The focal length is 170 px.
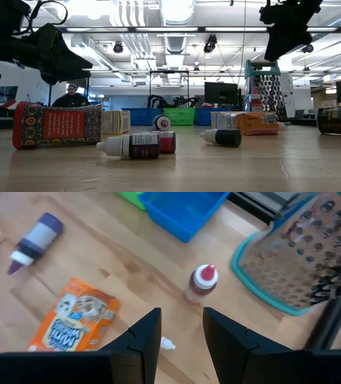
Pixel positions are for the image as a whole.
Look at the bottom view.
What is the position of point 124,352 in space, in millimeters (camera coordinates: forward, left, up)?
(58, 15, -22)

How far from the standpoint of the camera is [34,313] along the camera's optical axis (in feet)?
0.922

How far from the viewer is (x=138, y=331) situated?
7.4 centimetres

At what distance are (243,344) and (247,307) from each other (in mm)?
251

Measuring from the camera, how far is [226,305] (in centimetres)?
29.0

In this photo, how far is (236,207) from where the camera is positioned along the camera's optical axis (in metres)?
0.350

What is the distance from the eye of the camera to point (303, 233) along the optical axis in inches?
7.09

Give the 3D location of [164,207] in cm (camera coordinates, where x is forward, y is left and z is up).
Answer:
(34.3, 1.0, 15.8)

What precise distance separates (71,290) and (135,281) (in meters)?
0.097

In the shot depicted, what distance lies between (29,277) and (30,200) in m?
0.169

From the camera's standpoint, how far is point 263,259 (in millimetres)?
243

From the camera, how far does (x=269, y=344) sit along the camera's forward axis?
0.062 metres

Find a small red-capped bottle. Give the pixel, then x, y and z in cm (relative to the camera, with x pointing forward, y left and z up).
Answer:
(202, 282), at (20.2, -3.8, 0.6)

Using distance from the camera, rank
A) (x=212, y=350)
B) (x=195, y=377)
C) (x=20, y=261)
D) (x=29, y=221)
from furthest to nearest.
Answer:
(x=29, y=221) > (x=20, y=261) > (x=195, y=377) > (x=212, y=350)

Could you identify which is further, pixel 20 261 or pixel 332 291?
pixel 20 261

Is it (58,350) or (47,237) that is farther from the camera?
(47,237)

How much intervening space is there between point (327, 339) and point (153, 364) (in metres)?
0.307

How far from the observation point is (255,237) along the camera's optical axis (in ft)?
0.991
